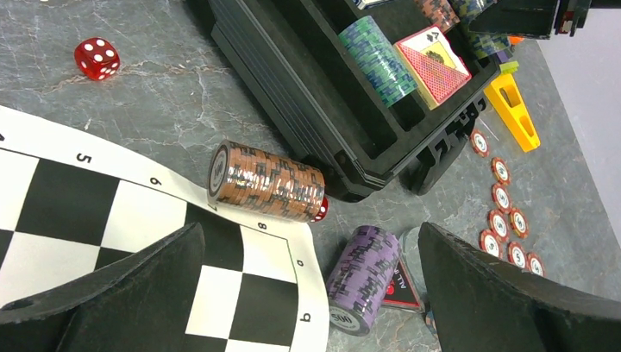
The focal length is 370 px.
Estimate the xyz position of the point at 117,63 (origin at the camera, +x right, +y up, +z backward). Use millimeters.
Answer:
(-114, 67, -223)

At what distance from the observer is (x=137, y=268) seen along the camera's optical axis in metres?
0.10

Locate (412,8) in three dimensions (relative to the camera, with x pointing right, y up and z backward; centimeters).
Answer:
(10.3, 16.9, -37.7)

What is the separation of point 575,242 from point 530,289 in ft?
1.96

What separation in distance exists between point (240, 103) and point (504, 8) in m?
0.28

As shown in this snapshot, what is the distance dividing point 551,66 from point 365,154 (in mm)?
800

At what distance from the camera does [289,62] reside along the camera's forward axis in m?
0.24

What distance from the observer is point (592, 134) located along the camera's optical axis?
2.451 ft

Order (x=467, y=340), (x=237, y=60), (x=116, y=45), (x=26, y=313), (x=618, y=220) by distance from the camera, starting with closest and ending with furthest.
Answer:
(x=26, y=313) → (x=467, y=340) → (x=116, y=45) → (x=237, y=60) → (x=618, y=220)

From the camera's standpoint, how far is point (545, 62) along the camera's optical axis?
0.79 m

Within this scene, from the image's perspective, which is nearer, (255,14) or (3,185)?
(3,185)

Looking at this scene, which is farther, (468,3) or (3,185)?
(468,3)

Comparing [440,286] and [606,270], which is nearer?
[440,286]

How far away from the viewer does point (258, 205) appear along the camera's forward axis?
0.23m

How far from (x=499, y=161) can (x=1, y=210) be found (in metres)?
0.51

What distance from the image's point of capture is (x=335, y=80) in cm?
29.2

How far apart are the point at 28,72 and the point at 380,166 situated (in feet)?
0.71

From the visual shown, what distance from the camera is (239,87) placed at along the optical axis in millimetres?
286

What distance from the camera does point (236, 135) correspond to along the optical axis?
0.27m

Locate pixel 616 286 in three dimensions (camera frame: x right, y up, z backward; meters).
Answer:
(0.498, -0.180, -0.589)

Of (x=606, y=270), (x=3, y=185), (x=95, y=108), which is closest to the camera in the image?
(x=3, y=185)

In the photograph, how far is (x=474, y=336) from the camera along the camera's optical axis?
9.6 cm

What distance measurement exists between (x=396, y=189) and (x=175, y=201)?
0.690ft
